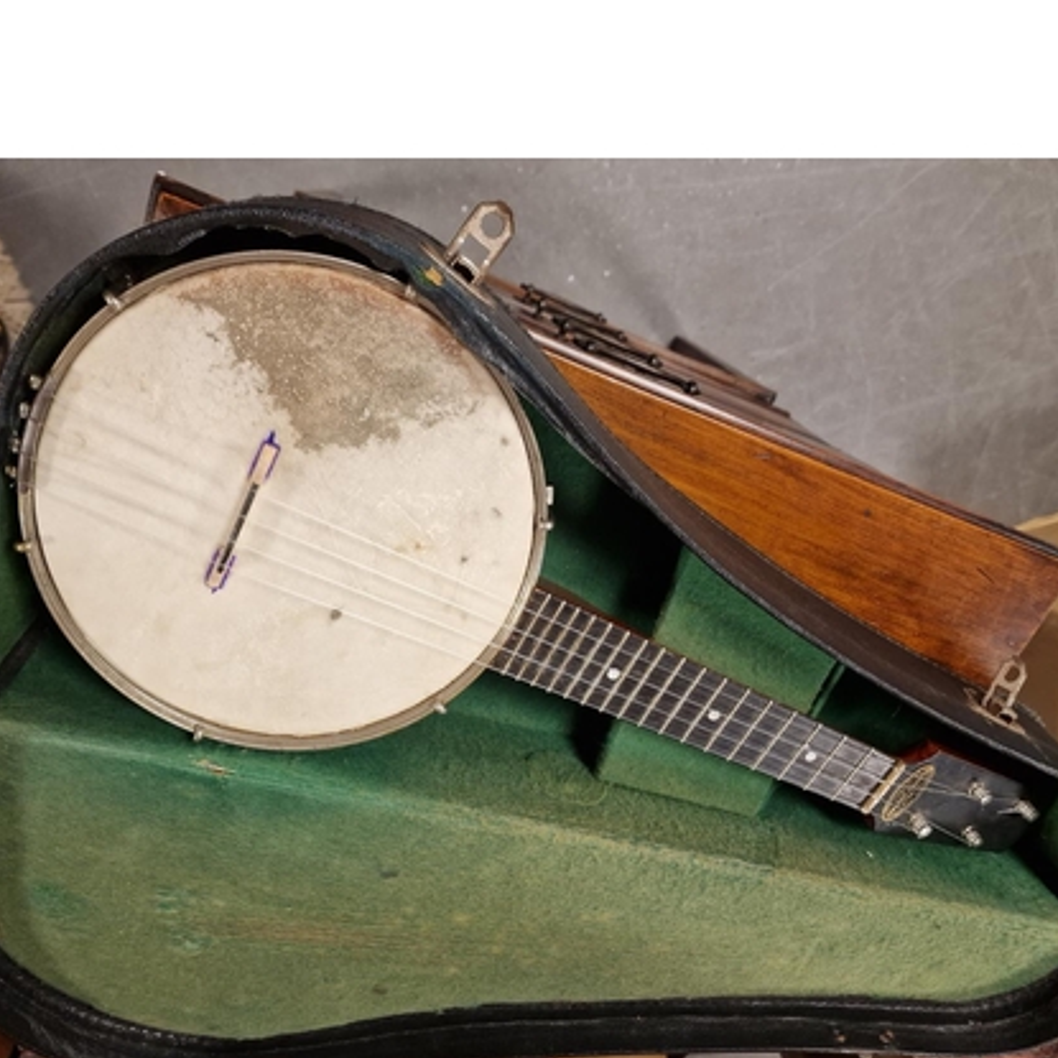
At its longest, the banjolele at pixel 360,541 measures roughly 49 cm.
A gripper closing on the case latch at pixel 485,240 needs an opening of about 2 cm.
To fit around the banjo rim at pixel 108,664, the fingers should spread 22 cm.
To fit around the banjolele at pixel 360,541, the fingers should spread 21 cm.
